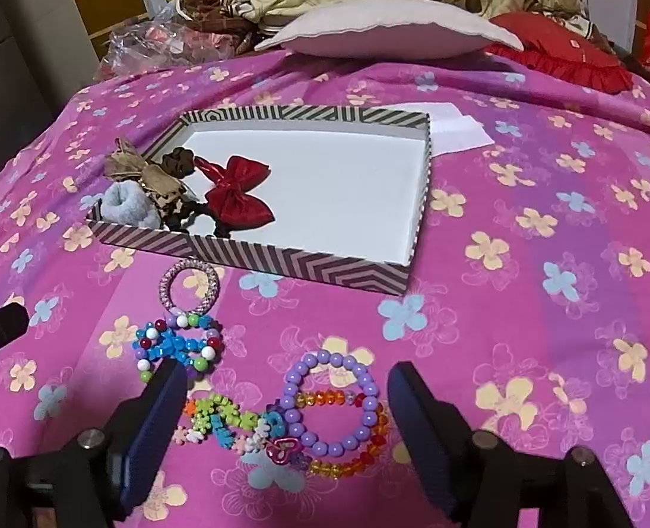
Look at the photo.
Check which of pixel 36,322 and pixel 568,192 is farther from the camera. Answer: pixel 568,192
Nearer to camera: pixel 18,65, or pixel 555,344? Answer: pixel 555,344
the depth at pixel 433,185? Answer: 35.3 centimeters
Estimate the true distance between pixel 568,192 and pixel 555,344. Answer: 19.8 centimeters
